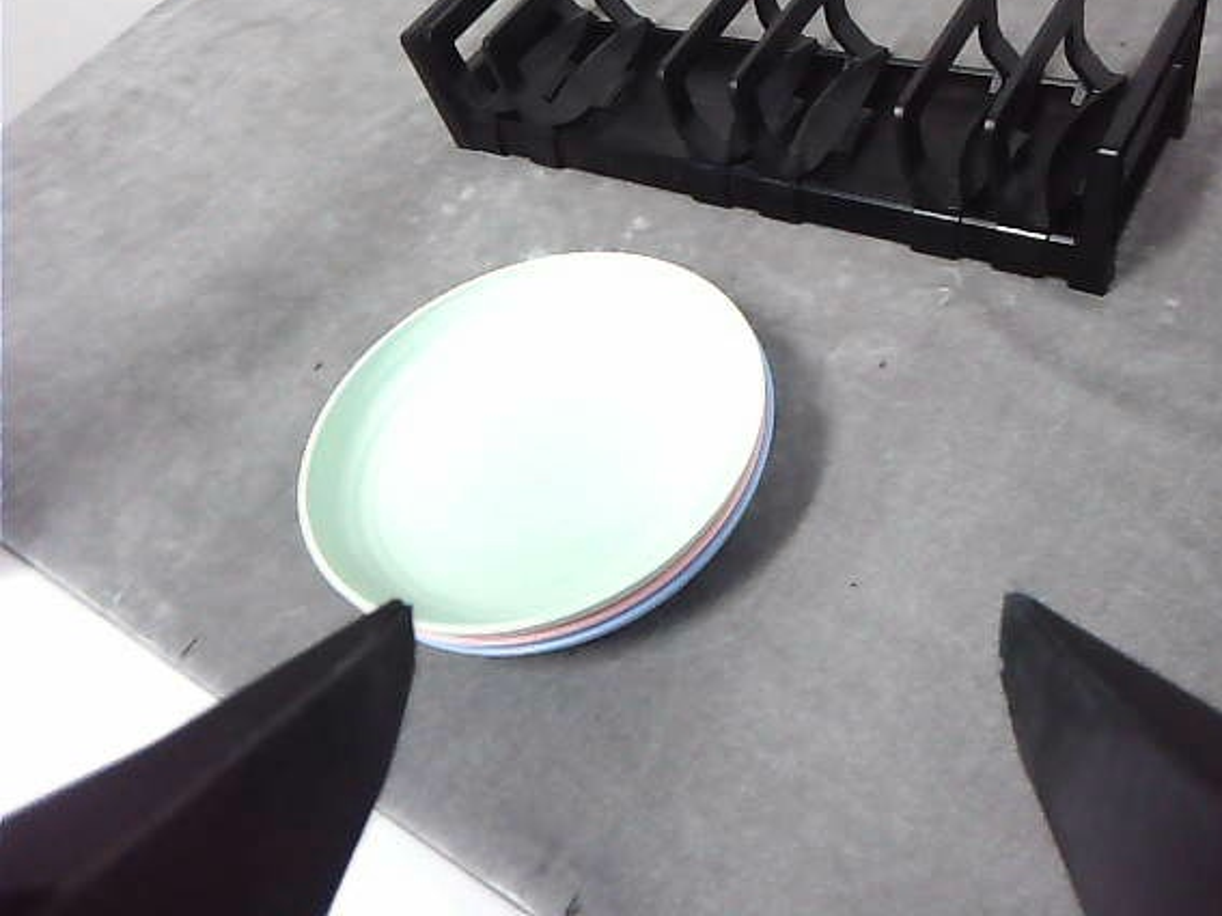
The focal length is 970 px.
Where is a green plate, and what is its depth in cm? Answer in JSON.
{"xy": [535, 438], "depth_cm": 44.6}
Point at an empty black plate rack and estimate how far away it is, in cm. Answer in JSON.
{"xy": [830, 98], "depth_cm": 51.1}
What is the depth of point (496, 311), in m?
0.483
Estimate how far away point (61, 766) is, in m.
0.409
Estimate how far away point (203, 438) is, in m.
0.509
